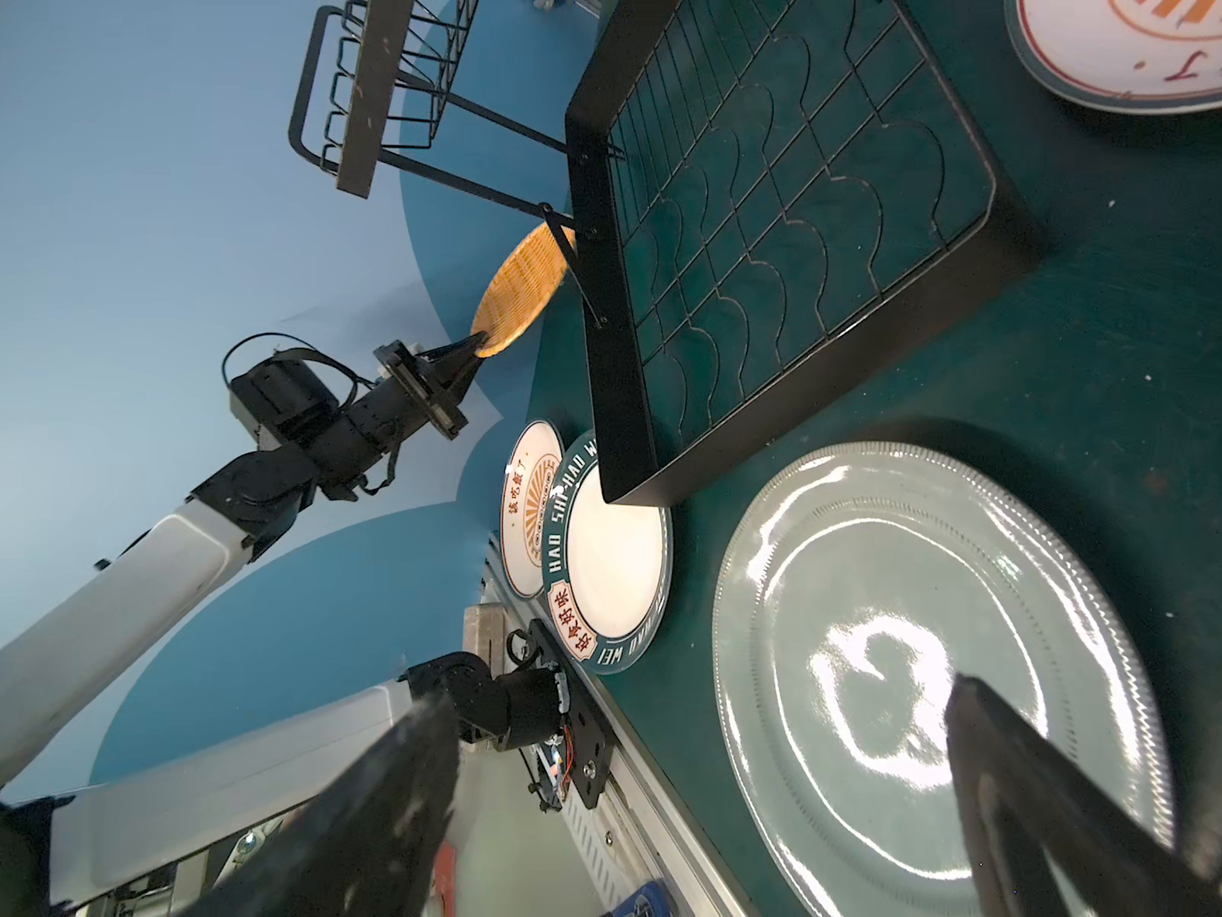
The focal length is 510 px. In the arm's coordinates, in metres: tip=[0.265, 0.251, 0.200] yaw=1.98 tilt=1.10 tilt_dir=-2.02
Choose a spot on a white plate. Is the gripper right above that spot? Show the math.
White plate: at (894, 578)
Spot straight below the gripper: (1045, 634)
Gap right in the image: about -0.063 m
Gap up in the image: about 0.020 m
Image right, in the arm's axes = (cos(yaw), sin(yaw)) = (cos(1.98), sin(1.98)) = (-0.398, 0.917)
Image up, in the arm's axes = (-sin(yaw), cos(yaw)) = (-0.917, -0.398)
Move = gap right * image right + gap up * image up = -0.063 * (-0.398, 0.917) + 0.020 * (-0.917, -0.398) = (0.007, -0.066) m
Goal = tip + move = (0.265, 0.251) + (0.007, -0.066) = (0.272, 0.185) m
Distance to move = sqrt(0.007^2 + (-0.066)^2) = 0.066 m
Lined up (within 0.02 m)? 0.066 >= 0.02, so no
